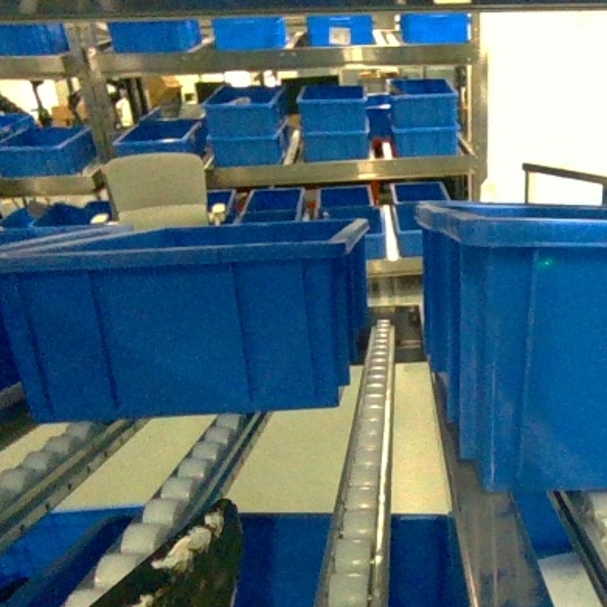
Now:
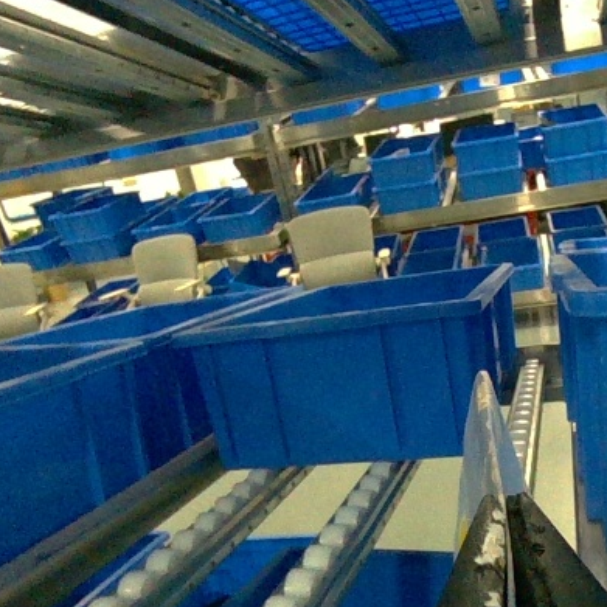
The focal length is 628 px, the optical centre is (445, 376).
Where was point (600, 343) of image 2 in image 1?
[487, 276]
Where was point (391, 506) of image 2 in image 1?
[240, 462]
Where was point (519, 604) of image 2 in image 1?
on the gripper
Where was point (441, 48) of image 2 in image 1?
out of view
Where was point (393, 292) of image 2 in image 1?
[241, 237]
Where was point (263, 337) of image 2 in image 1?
[89, 268]
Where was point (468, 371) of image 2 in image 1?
[329, 318]
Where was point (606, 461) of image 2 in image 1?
[486, 398]
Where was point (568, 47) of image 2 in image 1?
out of view
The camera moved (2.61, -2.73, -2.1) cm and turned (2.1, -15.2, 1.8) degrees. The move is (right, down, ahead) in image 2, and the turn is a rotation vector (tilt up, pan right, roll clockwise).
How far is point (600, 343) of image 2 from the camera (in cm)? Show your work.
In image 1: (487, 276)
Lens distortion: small
Corrected for the turn = (487, 276) rotated by (-2.1, 15.2, -1.8) degrees = (658, 291)
Disparity in x = 658 - 600 = 58 px
Pixels from centre = 658 - 445 = 213 px
Depth = (focal length · move right - pixels from centre · move ahead) / disparity = (628 · 2.61 - 213 · (-2.1)) / 58 = (1639.08 - (-447.3)) / 58 = 2086.38 / 58 = 36.0 cm
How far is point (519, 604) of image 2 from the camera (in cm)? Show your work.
In image 1: it moves with the camera, so can't triangulate
Estimated depth ≈ 8.7 cm
